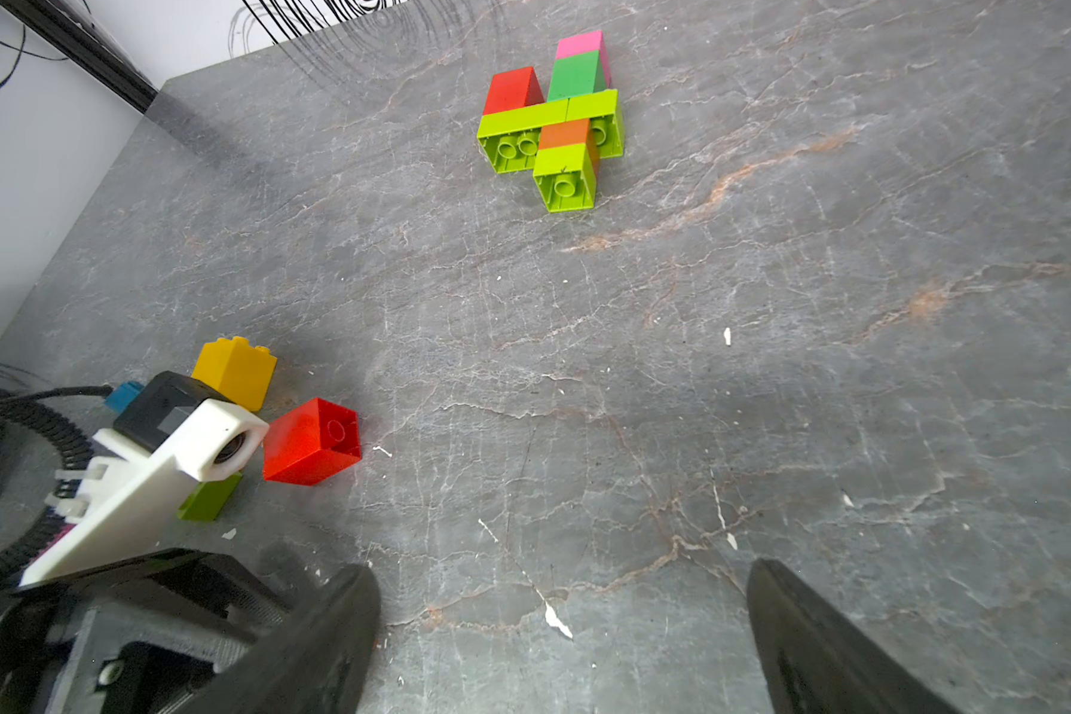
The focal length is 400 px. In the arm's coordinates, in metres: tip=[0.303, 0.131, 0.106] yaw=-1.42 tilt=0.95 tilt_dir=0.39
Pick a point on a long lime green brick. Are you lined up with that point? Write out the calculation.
Long lime green brick: pixel (595, 107)
Going straight down, the gripper lands at: (632, 572)
Gap right in the picture ≈ 0.000 m
Gap up in the picture ≈ 0.241 m
Picture right, in the arm's axes = (cos(yaw), sin(yaw)) = (cos(-1.42), sin(-1.42)) = (0.150, -0.989)
Picture up, in the arm's axes = (-sin(yaw), cos(yaw)) = (0.989, 0.150)
Move = gap right × picture right + gap up × picture up = 0.000 × (0.150, -0.989) + 0.241 × (0.989, 0.150) = (0.238, 0.036) m
Target = tip + move = (0.303, 0.131) + (0.238, 0.036) = (0.541, 0.167) m
Distance to move = √(0.238² + 0.036²) = 0.241 m
Lined up (within 0.02 m)? 0.241 ≥ 0.02, so no
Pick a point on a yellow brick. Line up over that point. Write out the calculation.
Yellow brick: pixel (233, 366)
Going straight down, the gripper lands at: (632, 572)
Gap right in the picture ≈ -0.257 m
Gap up in the picture ≈ 0.113 m
Picture right, in the arm's axes = (cos(yaw), sin(yaw)) = (cos(-1.42), sin(-1.42)) = (0.150, -0.989)
Picture up, in the arm's axes = (-sin(yaw), cos(yaw)) = (0.989, 0.150)
Move = gap right × picture right + gap up × picture up = -0.257 × (0.150, -0.989) + 0.113 × (0.989, 0.150) = (0.073, 0.271) m
Target = tip + move = (0.303, 0.131) + (0.073, 0.271) = (0.376, 0.402) m
Distance to move = √(0.073² + 0.271²) = 0.281 m
Already lined up (within 0.02 m)? 0.281 ≥ 0.02, so no
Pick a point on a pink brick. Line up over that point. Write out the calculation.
Pink brick: pixel (587, 42)
Going straight down, the gripper lands at: (632, 572)
Gap right in the picture ≈ -0.003 m
Gap up in the picture ≈ 0.302 m
Picture right, in the arm's axes = (cos(yaw), sin(yaw)) = (cos(-1.42), sin(-1.42)) = (0.150, -0.989)
Picture up, in the arm's axes = (-sin(yaw), cos(yaw)) = (0.989, 0.150)
Move = gap right × picture right + gap up × picture up = -0.003 × (0.150, -0.989) + 0.302 × (0.989, 0.150) = (0.298, 0.048) m
Target = tip + move = (0.303, 0.131) + (0.298, 0.048) = (0.601, 0.179) m
Distance to move = √(0.298² + 0.048²) = 0.302 m
Already lined up (within 0.02 m)? 0.302 ≥ 0.02, so no
